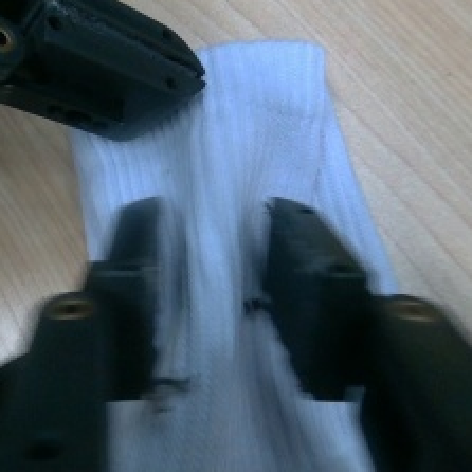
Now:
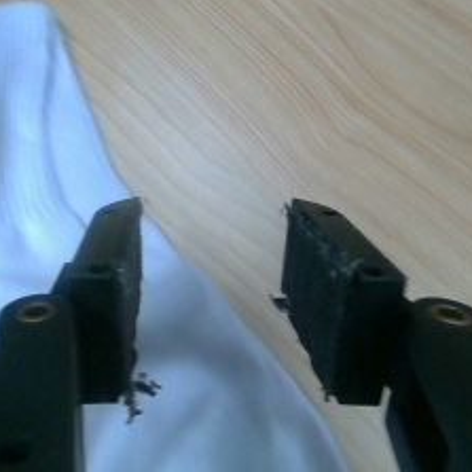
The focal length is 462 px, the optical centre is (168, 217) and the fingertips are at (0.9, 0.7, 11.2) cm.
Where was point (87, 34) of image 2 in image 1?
[367, 97]
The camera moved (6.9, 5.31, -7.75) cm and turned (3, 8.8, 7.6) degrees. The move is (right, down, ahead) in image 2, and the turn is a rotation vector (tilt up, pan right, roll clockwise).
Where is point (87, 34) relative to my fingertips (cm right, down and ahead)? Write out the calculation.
Match in image 1: (367, 97)
Lens distortion: small
With the camera's turn undone = (367, 97) rotated by (-3, -8.8, -7.6) degrees = (271, 109)
Parallax in x = 271 - 87 = 184 px
Pixels from centre = 271 - 168 = 103 px
Depth = (focal length * move right - pixels from centre * move ahead) / parallax = (462 * 6.9 - 103 * (-7.75)) / 184 = (3187.8 - (-798.25)) / 184 = 3986.05 / 184 = 21.7 cm
Right of the camera = (x - centre x) * depth / focal length = (87 - 168) * 21.7 / 462 = -3.8 cm
Down from the camera = (y - centre y) * depth / focal length = (34 - 217) * 21.7 / 462 = -8.6 cm
From the fingertips = (right, down, depth) - fingertips = (-3.8, -8.6, 21.7) - (0.9, 0.7, 11.2) = (-4.7, -9.3, 10.5) cm
Between the fingers? no
